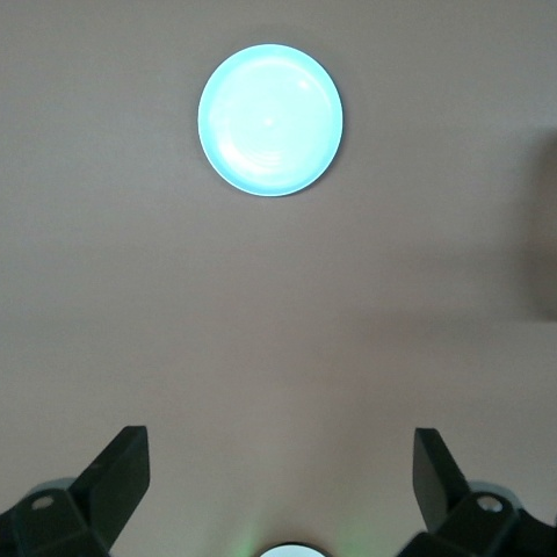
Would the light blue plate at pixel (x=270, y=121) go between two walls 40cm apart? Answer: Yes
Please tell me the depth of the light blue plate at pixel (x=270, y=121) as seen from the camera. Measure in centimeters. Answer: 57.9
